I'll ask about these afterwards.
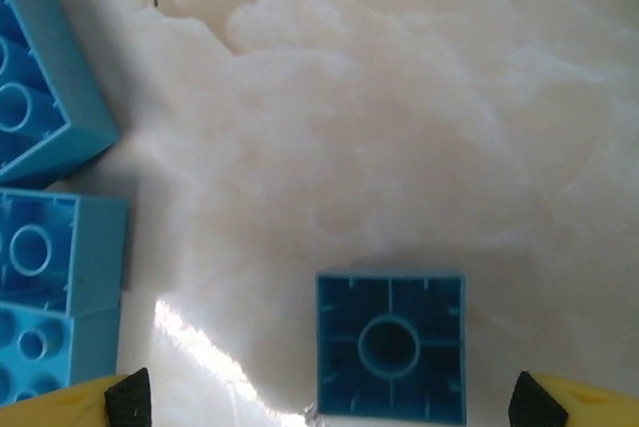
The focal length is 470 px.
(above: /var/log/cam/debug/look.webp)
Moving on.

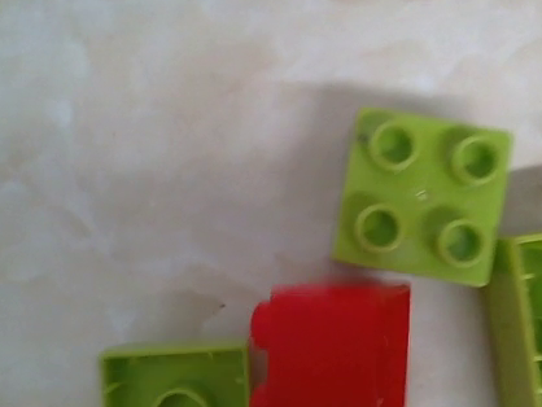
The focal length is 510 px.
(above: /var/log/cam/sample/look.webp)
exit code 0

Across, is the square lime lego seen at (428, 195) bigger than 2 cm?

yes

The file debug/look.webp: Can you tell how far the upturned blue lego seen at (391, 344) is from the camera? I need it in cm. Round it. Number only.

11

